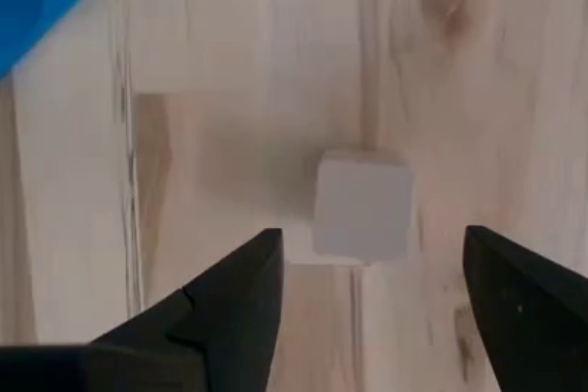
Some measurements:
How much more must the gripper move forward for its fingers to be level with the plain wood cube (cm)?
4 centimeters.
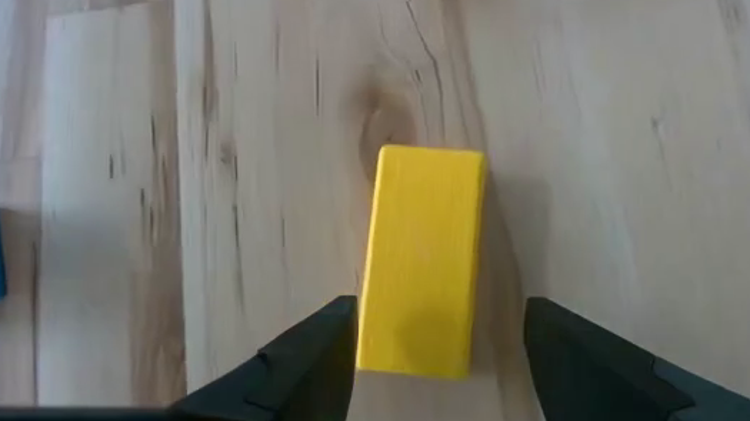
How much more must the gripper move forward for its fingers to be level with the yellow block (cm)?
1 centimeter.
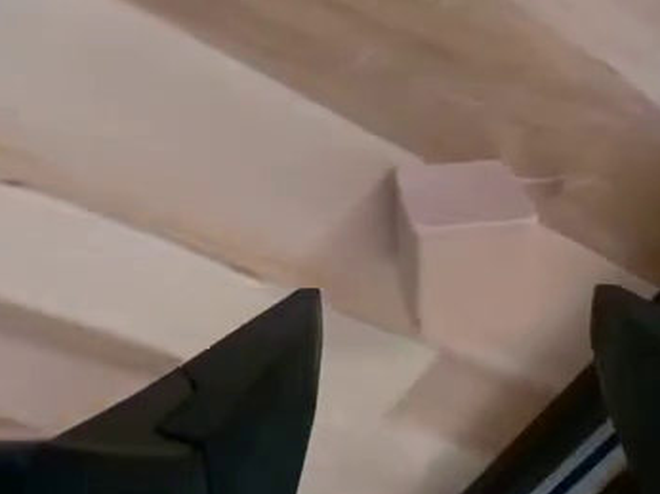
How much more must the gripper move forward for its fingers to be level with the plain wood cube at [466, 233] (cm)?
4 centimeters.
